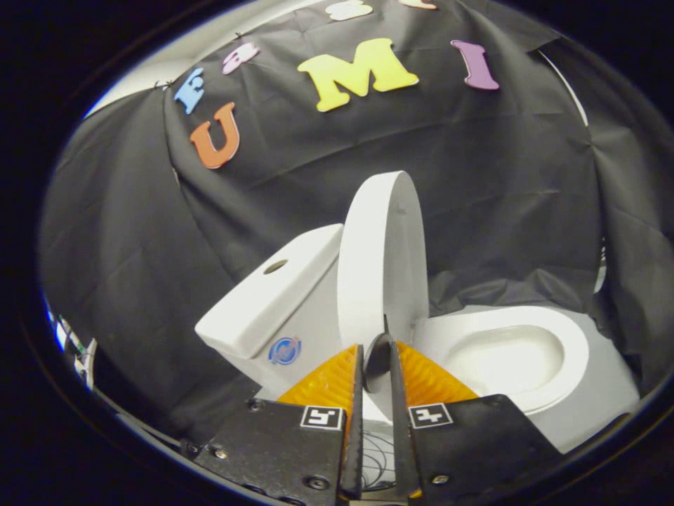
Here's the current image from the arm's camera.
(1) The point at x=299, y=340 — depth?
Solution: 29.6 centimetres, roughly.
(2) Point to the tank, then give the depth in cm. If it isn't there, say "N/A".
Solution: x=272, y=296, 28.0 centimetres
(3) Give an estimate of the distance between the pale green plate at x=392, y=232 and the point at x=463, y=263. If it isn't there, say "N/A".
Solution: N/A
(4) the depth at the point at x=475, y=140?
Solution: Roughly 61.7 centimetres from the viewpoint.
